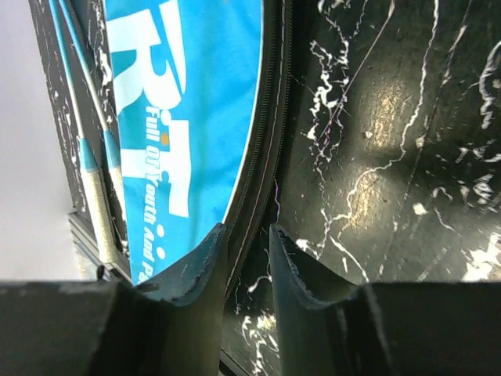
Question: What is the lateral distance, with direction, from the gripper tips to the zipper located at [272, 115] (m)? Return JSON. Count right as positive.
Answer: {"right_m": 0.013}

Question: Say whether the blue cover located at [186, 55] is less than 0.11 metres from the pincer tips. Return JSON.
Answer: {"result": false}

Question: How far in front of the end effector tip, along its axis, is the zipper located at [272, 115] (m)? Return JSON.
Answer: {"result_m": 0.076}

